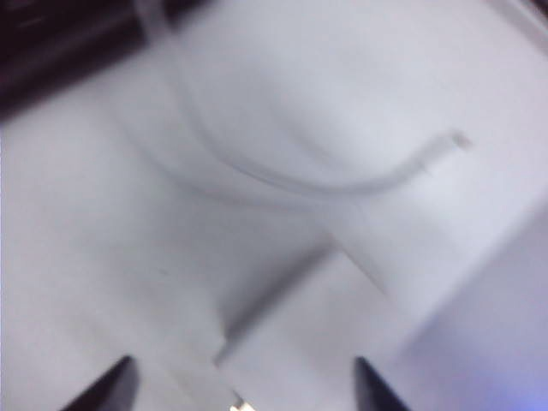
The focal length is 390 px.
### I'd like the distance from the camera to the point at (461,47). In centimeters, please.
18.8

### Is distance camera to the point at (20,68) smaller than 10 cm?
No.

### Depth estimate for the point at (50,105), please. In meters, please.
0.191

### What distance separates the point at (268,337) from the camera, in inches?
7.2

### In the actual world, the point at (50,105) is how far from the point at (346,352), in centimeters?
18.5

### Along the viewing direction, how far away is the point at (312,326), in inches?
7.2

